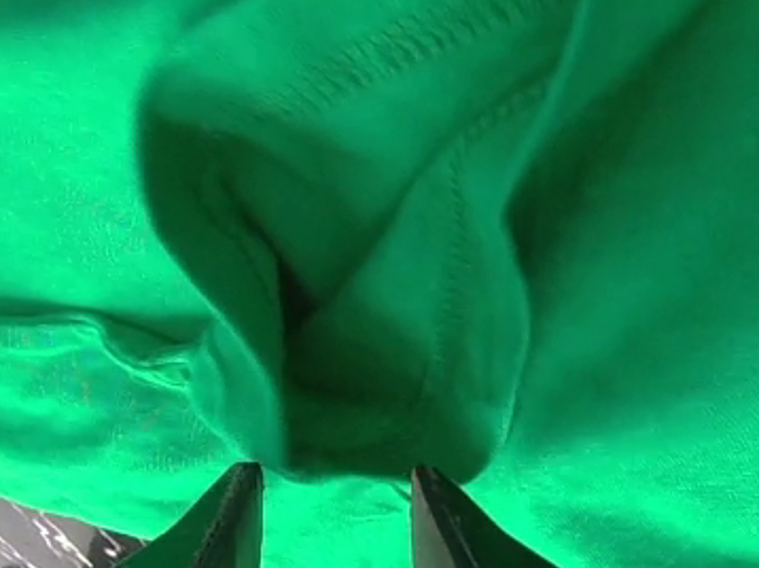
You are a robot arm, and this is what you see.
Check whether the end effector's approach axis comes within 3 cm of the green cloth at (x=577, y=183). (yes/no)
no
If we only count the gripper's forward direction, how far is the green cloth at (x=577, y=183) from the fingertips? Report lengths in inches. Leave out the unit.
0.7
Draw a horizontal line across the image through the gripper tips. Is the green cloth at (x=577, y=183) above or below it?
above
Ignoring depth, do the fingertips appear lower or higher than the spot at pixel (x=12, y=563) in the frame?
higher
